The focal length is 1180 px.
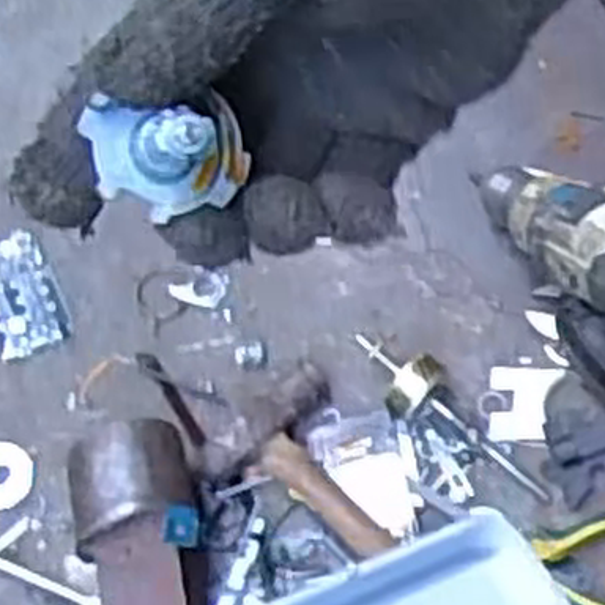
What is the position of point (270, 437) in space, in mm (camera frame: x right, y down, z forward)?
(-20, 88, 802)

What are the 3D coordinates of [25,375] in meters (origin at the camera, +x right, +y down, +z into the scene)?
(-0.194, 0.050, 0.875)

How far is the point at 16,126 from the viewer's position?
3.094ft

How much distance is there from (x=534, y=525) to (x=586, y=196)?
21.4cm

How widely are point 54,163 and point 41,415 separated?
560 millimetres

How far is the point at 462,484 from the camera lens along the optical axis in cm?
78.3

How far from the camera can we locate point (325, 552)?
0.787 metres

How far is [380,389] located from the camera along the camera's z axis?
823 mm

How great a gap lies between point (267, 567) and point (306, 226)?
19.41 inches

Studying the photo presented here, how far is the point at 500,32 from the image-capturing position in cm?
31.8

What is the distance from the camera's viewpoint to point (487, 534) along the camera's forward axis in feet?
0.826

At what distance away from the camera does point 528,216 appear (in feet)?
2.502

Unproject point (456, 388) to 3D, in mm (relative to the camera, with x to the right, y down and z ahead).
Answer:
(106, 58, 814)

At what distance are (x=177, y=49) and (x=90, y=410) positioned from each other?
589 millimetres

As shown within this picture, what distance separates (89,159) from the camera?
0.324 meters

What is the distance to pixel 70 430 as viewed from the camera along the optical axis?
33.81 inches
